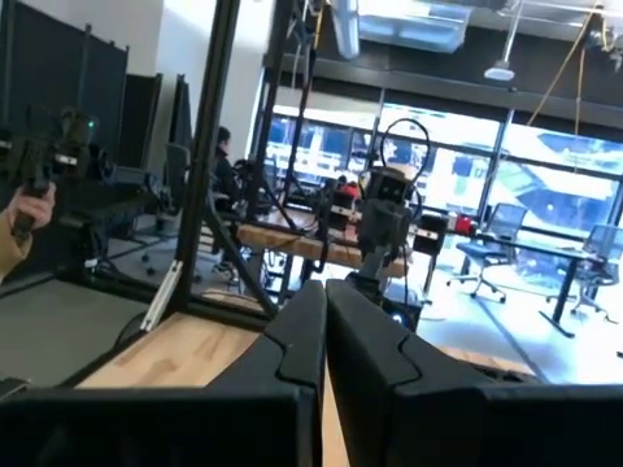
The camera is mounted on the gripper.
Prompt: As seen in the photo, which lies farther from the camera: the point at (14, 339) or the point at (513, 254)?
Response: The point at (513, 254)

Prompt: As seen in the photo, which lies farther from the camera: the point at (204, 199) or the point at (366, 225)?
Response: The point at (204, 199)

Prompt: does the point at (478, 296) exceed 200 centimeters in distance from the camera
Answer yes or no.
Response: Yes

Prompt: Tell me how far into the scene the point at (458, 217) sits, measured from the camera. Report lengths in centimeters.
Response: 427 centimeters

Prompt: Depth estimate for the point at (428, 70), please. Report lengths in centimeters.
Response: 448 centimeters

